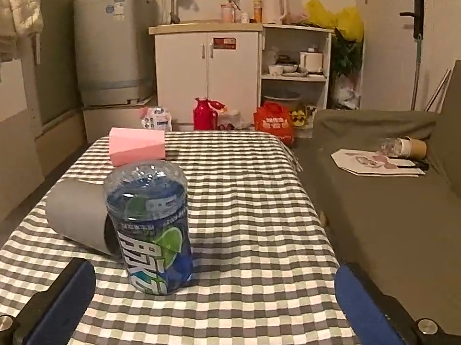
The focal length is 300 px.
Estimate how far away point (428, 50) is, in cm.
107.9
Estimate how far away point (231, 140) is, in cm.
59.7
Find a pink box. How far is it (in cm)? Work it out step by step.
Position in the image: (130, 144)
Opposite edges: (109, 147), (165, 147)
Size in the image = 165 - 109 = 56 px
Physical size: about 9.4 cm
Distance from the camera = focal length * physical size / size in the image = 300 * 9.4 / 56 = 50.4 cm
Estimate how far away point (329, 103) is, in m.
2.11
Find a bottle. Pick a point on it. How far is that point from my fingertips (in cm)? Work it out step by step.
Where the fingertips would meet: at (219, 258), depth: about 12.9 cm
Bottle: at (145, 195), depth: about 22.3 cm
Ahead = object depth - fingertip depth = 22.3 - 12.9 = 9.4 cm
Right of the fingertips: about -5.5 cm
Down from the fingertips: about -2.2 cm
Total distance = sqrt(ahead^2 + right^2 + down^2) = sqrt(9.4^2 + (-5.5)^2 + (-2.2)^2) = 11.1 cm
